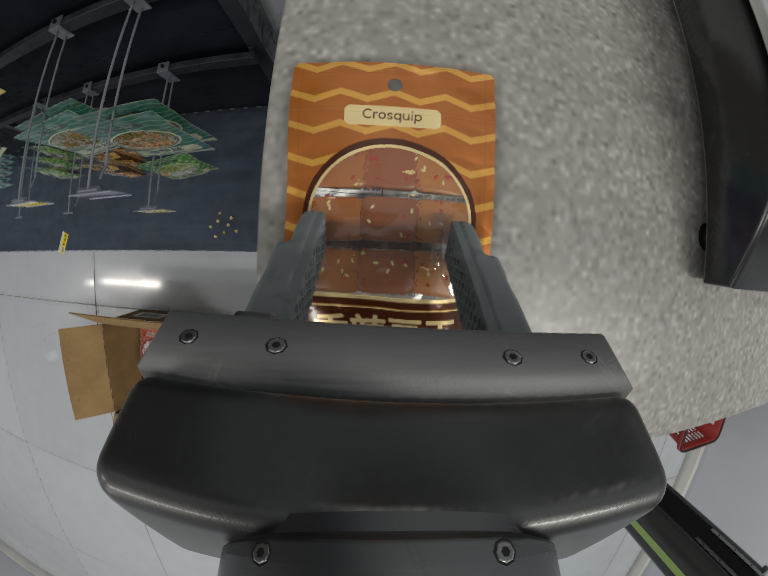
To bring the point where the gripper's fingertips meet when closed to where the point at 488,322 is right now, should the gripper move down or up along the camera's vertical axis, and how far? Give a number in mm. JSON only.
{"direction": "down", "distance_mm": 35}

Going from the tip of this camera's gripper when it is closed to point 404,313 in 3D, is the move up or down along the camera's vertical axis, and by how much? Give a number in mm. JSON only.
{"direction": "down", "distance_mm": 37}

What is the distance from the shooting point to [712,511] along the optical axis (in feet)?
3.047

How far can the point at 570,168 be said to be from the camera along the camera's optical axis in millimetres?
183

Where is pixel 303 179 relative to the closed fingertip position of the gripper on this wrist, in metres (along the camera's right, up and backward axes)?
(-0.041, 0.030, -0.008)

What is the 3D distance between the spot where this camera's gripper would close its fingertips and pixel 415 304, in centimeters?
3.7

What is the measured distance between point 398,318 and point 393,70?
0.428 feet

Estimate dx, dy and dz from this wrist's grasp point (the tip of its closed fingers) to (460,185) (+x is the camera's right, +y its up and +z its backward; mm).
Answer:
(37, 27, -9)

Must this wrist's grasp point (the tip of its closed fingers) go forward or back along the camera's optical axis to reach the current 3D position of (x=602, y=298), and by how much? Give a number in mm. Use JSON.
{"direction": "forward", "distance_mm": 31}

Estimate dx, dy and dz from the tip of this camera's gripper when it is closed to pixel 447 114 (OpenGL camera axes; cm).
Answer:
(3.2, 6.6, -0.8)

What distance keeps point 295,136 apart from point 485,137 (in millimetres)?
98

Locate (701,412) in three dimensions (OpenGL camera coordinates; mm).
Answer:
(273, -107, -209)

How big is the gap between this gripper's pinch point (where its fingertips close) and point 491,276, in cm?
5.8

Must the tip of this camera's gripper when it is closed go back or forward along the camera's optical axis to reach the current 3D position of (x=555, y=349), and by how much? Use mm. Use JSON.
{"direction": "back", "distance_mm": 86}

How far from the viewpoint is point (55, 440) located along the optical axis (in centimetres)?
110.2

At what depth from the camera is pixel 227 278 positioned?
1045 millimetres

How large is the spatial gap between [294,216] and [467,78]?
12.0 centimetres

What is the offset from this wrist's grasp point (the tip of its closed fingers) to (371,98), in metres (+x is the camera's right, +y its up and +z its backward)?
(-0.008, 0.074, -0.006)

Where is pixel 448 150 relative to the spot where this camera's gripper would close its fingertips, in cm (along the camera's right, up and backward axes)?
(3.1, 4.5, -0.8)

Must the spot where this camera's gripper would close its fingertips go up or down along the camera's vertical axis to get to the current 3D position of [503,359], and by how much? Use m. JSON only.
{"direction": "down", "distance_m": 0.040}
